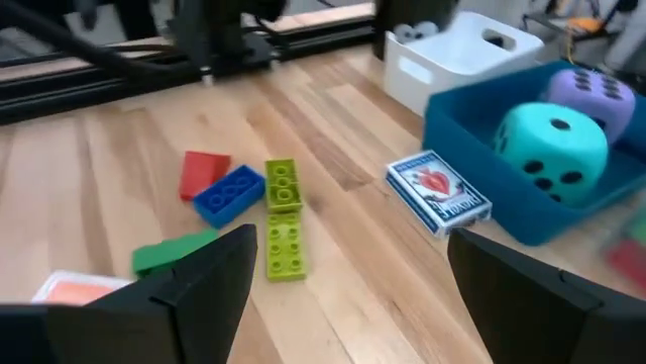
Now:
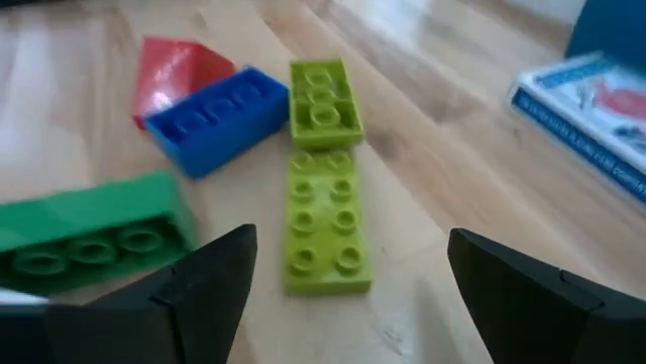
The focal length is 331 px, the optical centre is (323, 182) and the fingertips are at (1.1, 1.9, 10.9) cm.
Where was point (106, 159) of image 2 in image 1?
[167, 218]
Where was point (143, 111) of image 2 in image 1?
[189, 194]
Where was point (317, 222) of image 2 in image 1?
[281, 249]
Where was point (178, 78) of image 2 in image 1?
[206, 174]
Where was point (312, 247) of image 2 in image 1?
[279, 260]
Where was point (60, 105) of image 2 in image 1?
[127, 184]
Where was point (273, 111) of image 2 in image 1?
[257, 190]
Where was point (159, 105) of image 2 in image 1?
[198, 190]
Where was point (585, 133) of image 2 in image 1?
[413, 198]
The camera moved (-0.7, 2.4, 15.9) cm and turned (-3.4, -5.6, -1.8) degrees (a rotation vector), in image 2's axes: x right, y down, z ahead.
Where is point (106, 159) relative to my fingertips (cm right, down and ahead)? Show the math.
In image 1: (167, 218)
Lens distortion: small
With the camera's turn undone = (167, 218) rotated by (3.4, 5.6, 1.8) degrees = (205, 193)
Shift in x = 205 - 106 = 99 px
Pixels from centre = 205 - 323 = -118 px
Depth = (focal length * move right - pixels from centre * move ahead) / shift = (331 * (-0.7) - (-118) * 15.9) / 99 = (-231.7 - (-1876.2)) / 99 = 1644.5 / 99 = 16.6 cm
Right of the camera ≈ -11.0 cm
Down from the camera ≈ -1.2 cm
From the fingertips = (right, down, depth) - fingertips = (-11.0, -1.2, 16.6) - (1.1, 1.9, 10.9) = (-12.1, -3.1, 5.7) cm
Between the fingers? no
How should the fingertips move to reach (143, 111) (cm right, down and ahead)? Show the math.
In image 1: (189, 194)
Lens distortion: small
With the camera's turn undone = (189, 194) rotated by (3.4, 5.6, 1.8) degrees = (225, 171)
Shift in x = 225 - 143 = 82 px
Pixels from centre = 225 - 323 = -98 px
Depth = (focal length * move right - pixels from centre * move ahead) / shift = (331 * (-0.7) - (-98) * 15.9) / 82 = (-231.7 - (-1558.2)) / 82 = 1326.5 / 82 = 16.2 cm
Right of the camera = (x - centre x) * depth / focal length = (143 - 323) * 16.2 / 331 = -8.8 cm
Down from the camera = (y - centre y) * depth / focal length = (111 - 182) * 16.2 / 331 = -3.5 cm
From the fingertips = (right, down, depth) - fingertips = (-8.8, -3.5, 16.2) - (1.1, 1.9, 10.9) = (-9.9, -5.4, 5.3) cm
Between the fingers? no
